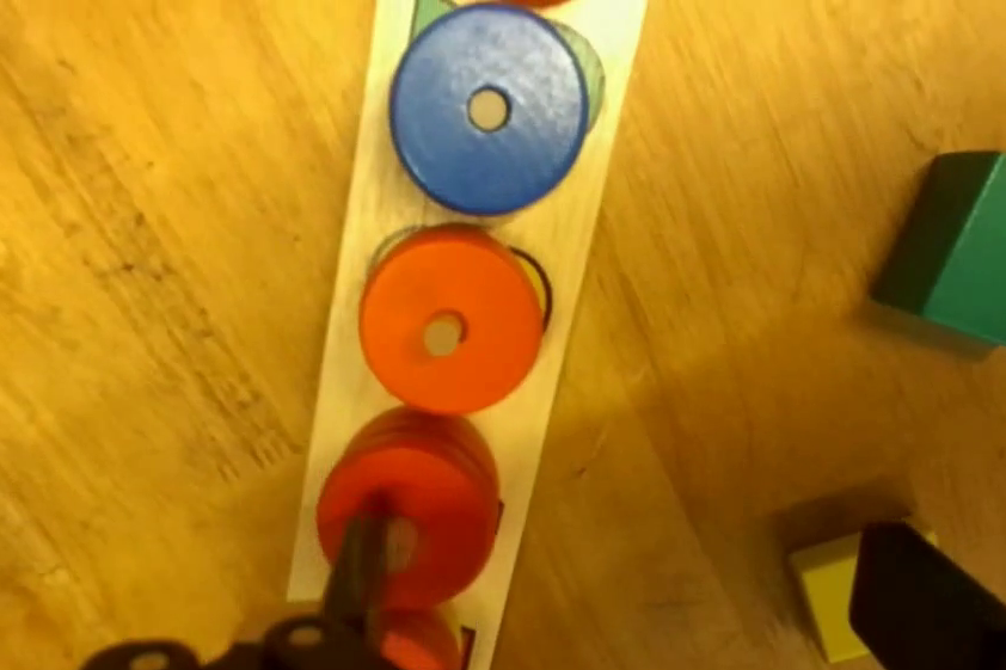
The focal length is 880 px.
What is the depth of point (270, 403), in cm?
21.2
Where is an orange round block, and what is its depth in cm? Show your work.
Location: (448, 302)
Edge pixels: (385, 256), (515, 386)
Span in the image = √((515 - 385)² + (386 - 256)²) = 184 px
Actual span ≈ 3.6 cm
Distance from the camera = focal length × actual span / span in the image = 880 × 3.6 / 184 = 17.2 cm
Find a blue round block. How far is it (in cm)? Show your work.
Location: (490, 49)
Edge pixels: (406, 168), (570, 51)
Span in the image = √((570 - 406)² + (168 - 51)²) = 201 px
Actual span ≈ 3.6 cm
Distance from the camera = focal length × actual span / span in the image = 880 × 3.6 / 201 = 15.8 cm
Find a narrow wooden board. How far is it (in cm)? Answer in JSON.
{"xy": [548, 228], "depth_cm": 18.5}
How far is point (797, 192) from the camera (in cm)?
19.3
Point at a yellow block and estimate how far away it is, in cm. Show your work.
Location: (824, 563)
Edge pixels: (823, 544), (858, 656)
Span in the image = √((858 - 823)² + (656 - 544)²) = 117 px
Actual span ≈ 2.9 cm
Distance from the camera = focal length × actual span / span in the image = 880 × 2.9 / 117 = 21.8 cm
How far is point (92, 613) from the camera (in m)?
0.232
